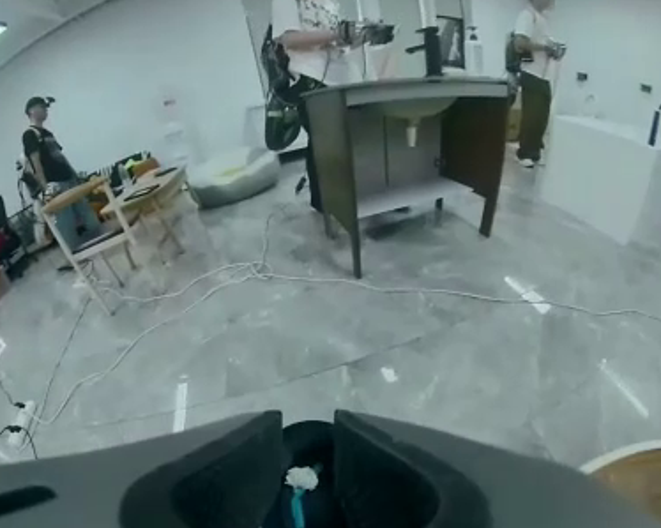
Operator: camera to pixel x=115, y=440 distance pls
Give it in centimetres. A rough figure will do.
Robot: 60 cm, roughly.
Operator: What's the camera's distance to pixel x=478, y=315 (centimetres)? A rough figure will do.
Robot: Close to 89 cm.
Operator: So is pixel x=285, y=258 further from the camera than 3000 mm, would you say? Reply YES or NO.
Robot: NO
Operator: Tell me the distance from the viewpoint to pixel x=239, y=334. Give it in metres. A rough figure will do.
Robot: Depth: 0.96 m.
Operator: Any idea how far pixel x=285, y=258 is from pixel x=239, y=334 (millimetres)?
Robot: Around 513 mm, point to point.
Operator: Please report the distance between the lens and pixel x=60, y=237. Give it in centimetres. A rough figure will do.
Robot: Looks like 92 cm.
